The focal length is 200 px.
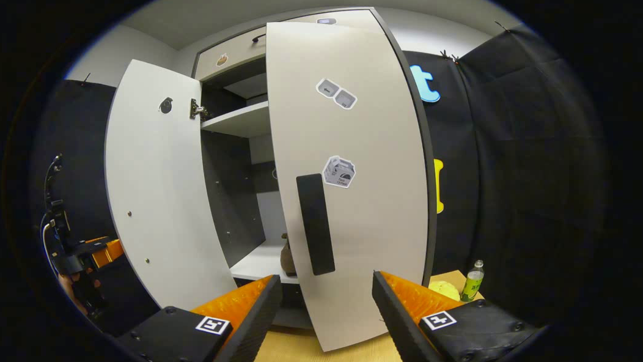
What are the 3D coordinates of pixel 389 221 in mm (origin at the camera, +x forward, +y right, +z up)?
(325, 121, -81)

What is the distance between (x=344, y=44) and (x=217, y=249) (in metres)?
0.611

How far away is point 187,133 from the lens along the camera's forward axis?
1.204 feet

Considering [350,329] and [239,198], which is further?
[239,198]

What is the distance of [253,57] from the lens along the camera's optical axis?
0.364 meters

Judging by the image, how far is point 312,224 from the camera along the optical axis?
324mm

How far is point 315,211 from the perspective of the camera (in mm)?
322

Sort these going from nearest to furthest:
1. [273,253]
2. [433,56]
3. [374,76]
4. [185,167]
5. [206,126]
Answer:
[374,76]
[185,167]
[206,126]
[273,253]
[433,56]

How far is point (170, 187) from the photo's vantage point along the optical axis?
0.308 m

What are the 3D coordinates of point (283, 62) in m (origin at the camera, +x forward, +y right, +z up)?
(0.305, -0.072, 0.256)

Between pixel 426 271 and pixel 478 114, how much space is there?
1.035 m

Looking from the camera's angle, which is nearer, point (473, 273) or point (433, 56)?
point (473, 273)

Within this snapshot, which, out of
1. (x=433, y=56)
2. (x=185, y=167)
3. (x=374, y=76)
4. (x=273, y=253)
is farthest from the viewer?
(x=433, y=56)

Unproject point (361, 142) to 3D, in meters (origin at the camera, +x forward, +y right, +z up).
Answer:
(0.317, 0.067, 0.074)

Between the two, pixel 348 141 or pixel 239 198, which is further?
pixel 239 198

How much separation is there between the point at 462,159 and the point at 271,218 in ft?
3.343

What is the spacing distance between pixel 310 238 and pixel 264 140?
1.682 feet

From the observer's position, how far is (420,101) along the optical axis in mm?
315

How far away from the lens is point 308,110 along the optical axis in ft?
1.025

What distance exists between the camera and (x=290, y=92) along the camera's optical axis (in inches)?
12.19

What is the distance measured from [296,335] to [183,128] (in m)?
0.758

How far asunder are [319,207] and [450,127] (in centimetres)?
97.0

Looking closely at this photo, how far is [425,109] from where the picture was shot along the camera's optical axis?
2.895ft
